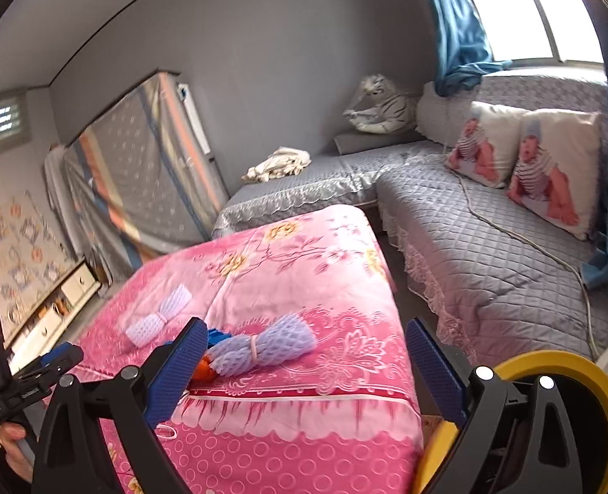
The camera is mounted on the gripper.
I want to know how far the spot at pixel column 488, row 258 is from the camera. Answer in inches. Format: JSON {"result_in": 18.8}
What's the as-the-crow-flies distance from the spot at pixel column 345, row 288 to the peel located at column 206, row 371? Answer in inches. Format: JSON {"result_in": 8.6}
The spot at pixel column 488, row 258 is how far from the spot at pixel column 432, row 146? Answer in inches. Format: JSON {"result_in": 52.8}
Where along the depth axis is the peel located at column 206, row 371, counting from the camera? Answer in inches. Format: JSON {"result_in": 10.5}
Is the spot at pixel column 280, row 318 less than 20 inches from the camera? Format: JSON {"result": true}
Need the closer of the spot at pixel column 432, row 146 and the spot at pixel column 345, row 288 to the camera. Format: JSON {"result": "spot at pixel column 345, row 288"}
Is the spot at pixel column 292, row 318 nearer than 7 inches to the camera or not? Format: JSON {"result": false}
